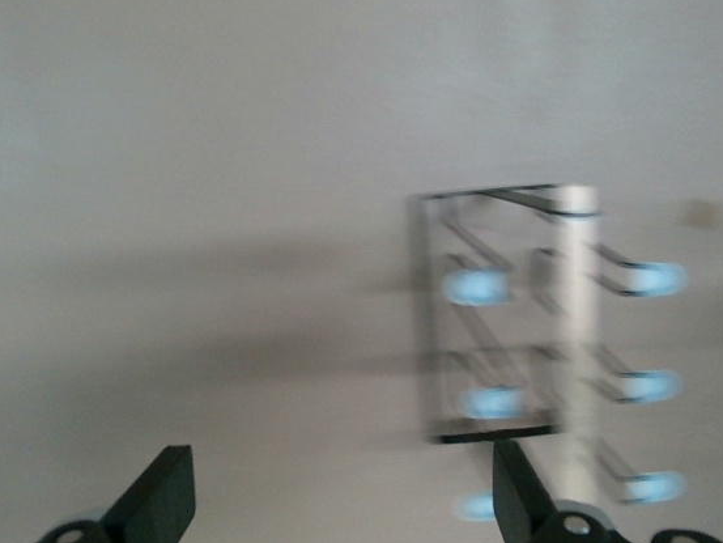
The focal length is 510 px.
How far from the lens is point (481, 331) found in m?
0.447

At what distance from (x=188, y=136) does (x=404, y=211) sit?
7.34 inches

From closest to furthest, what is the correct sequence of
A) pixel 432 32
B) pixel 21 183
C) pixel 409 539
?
pixel 432 32 < pixel 21 183 < pixel 409 539

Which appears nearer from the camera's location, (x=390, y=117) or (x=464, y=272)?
(x=390, y=117)

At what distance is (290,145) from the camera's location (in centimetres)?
41.3

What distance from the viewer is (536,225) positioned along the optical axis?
42.5cm

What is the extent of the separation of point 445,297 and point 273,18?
0.871 feet

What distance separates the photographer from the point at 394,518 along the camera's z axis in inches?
19.30

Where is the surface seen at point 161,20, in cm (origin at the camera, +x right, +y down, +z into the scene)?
(-15.6, -19.6, 39.3)

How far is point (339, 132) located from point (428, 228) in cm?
10.8

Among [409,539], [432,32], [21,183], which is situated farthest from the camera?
[409,539]

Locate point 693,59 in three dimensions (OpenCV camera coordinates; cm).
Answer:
(26.8, -17.1, 39.3)

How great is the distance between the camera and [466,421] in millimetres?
466

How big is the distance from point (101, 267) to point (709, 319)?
536 mm

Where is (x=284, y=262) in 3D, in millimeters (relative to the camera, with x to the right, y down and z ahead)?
(-65, -8, 435)

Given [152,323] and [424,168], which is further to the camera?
[152,323]

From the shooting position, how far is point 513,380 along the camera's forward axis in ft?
1.499

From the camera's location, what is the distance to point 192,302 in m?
0.444

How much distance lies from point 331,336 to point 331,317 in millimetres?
18

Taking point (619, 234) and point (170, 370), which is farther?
point (170, 370)

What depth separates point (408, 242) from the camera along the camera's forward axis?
43.0cm

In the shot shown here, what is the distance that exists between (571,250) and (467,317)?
10.6 cm

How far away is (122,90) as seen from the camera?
40.5 cm
